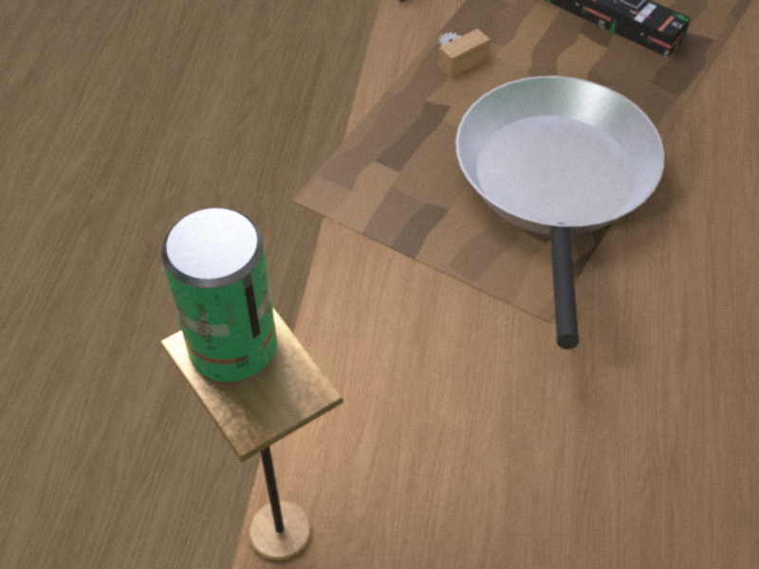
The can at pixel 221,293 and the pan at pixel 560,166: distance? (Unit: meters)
0.69 meters.
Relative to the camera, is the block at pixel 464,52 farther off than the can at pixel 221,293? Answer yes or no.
Yes.
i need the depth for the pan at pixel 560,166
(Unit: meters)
1.28 meters.
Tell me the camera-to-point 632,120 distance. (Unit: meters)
1.29 meters.
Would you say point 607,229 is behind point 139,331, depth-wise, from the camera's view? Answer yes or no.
No.
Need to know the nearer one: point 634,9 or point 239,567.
Point 239,567.
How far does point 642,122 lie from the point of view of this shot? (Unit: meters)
1.28 meters.
